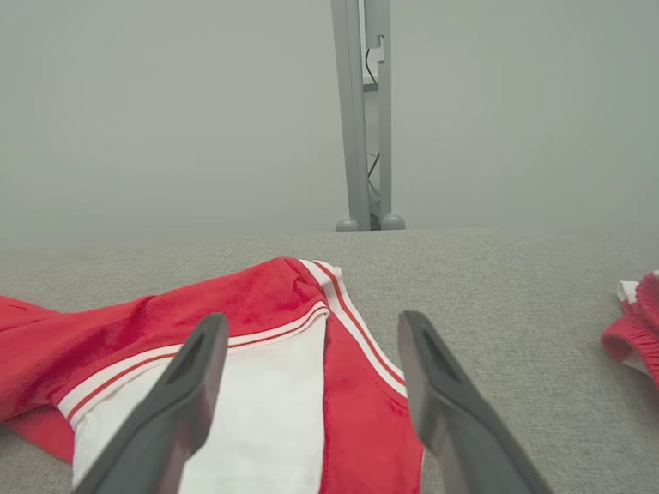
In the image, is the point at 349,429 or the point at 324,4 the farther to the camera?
the point at 324,4

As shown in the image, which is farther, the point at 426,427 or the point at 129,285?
the point at 129,285

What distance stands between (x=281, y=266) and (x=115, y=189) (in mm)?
581

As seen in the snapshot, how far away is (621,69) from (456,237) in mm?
389

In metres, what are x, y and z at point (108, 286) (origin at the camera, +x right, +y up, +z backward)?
(-0.195, -0.035, -0.359)

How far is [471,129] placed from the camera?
0.638 metres

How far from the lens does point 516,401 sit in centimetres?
21.8

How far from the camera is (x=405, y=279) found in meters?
0.329

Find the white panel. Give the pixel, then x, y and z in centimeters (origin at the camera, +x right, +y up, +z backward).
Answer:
(265,425), at (-2.9, -8.2, -18.4)

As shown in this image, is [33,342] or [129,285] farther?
[129,285]

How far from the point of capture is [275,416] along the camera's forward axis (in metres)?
0.187

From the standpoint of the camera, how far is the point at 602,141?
0.620 m

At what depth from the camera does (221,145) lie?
2.229 feet

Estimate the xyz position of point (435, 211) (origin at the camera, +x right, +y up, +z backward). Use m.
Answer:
(0.171, 0.057, -0.707)

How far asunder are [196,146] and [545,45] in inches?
20.12

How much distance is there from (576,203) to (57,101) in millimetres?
824

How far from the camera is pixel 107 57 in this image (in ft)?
2.066

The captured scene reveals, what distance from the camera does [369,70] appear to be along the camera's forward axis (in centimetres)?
62.4
